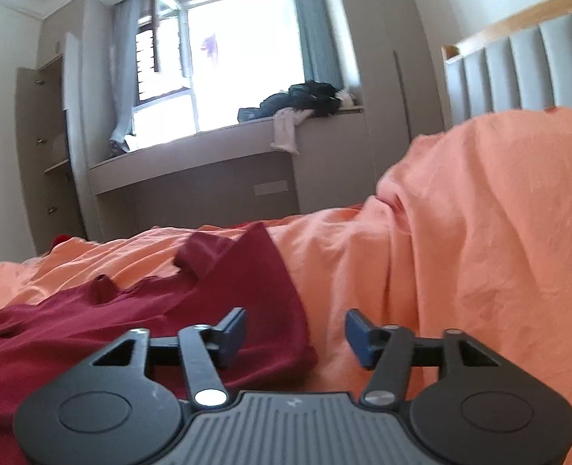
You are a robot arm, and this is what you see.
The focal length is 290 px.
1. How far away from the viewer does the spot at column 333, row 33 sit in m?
1.78 m.
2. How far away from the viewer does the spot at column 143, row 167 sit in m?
1.65 m.
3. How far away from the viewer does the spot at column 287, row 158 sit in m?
2.14 m.
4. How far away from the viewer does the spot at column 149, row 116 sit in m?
2.18 m.
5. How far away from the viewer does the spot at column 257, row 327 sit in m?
0.20 m.
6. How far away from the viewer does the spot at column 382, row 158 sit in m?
1.64 m.
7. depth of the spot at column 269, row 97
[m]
1.65 m.
